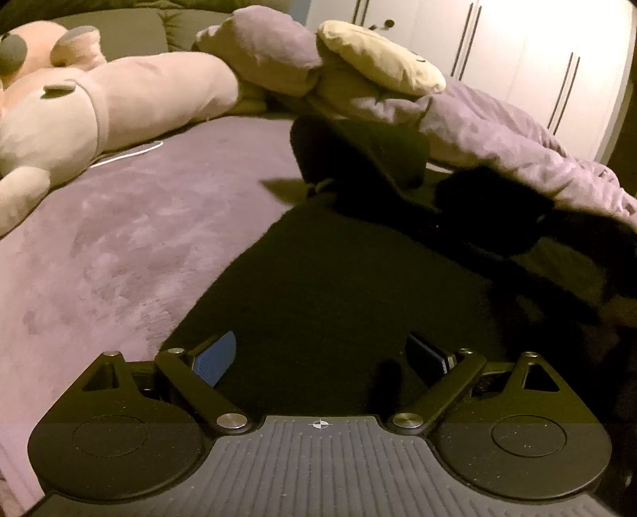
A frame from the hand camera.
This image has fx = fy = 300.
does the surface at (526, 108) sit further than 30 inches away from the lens yep
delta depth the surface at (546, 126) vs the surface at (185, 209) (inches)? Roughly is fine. The surface at (546, 126) sits 50 inches further back.
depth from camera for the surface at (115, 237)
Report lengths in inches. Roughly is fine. That's 7 inches.
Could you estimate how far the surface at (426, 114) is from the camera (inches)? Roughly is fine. It's roughly 20 inches from the lens.
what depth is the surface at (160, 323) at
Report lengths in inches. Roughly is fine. It's 6 inches away.
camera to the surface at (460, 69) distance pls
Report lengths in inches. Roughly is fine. That's 64 inches.
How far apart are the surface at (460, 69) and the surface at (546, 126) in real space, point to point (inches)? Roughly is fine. Somewhere around 30 inches.
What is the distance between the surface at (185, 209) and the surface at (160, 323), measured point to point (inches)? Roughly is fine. roughly 5 inches
